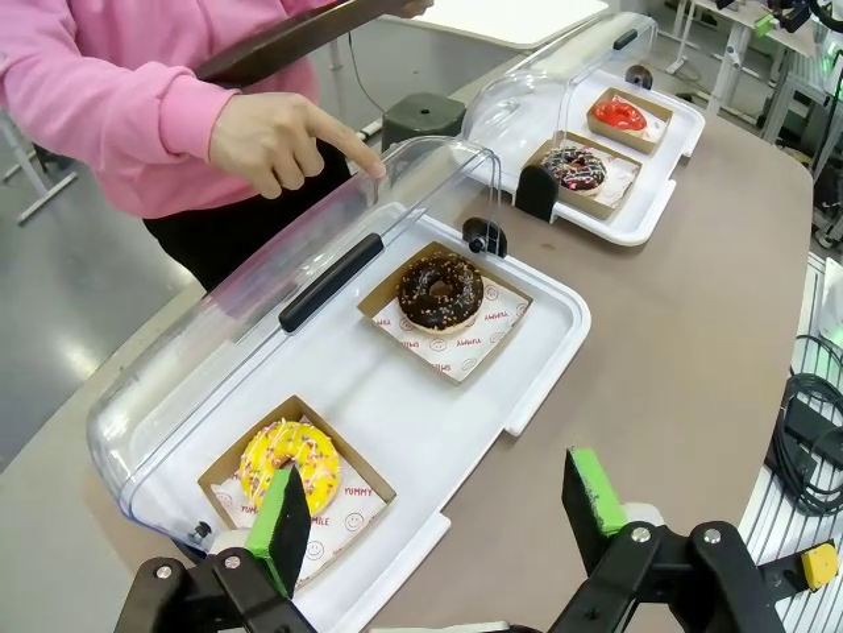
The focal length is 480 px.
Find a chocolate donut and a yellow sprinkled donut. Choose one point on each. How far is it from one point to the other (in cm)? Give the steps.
Chocolate donut: pixel (440, 289), depth ≈ 51.3 cm
Yellow sprinkled donut: pixel (279, 442), depth ≈ 41.5 cm
Offset across the image ≈ 20.9 cm
Depth offset = 51.3 − 41.5 = 9.8 cm
Distance = √(offset across the image² + depth offset²) = √(20.9² + 9.8²) = 23.1 cm
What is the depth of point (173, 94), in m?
0.31
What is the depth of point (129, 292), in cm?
176.4
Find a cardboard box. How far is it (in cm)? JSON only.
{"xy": [656, 112], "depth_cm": 74.1}
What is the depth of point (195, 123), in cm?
31.6
